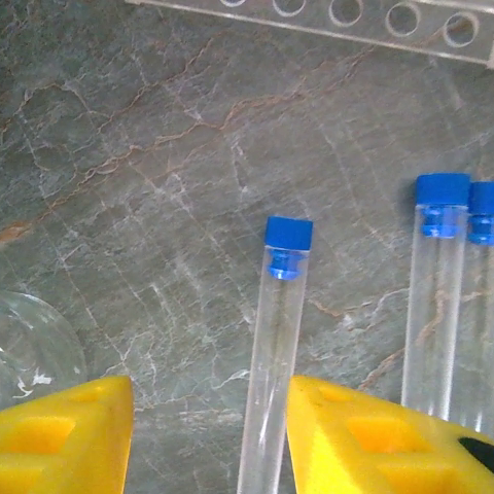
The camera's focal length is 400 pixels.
[request] With the photo rotated by two full turns, is the blue-capped test tube at <288, 237> to the left or right of the blue cap at <436, 189>?
[reply] Left.
[request] To widen the gap between the blue-capped test tube at <288, 237> and the blue cap at <436, 189> by moving only the blue-capped test tube at <288, 237>, should it be shoved right or left in the image?
[reply] Left.
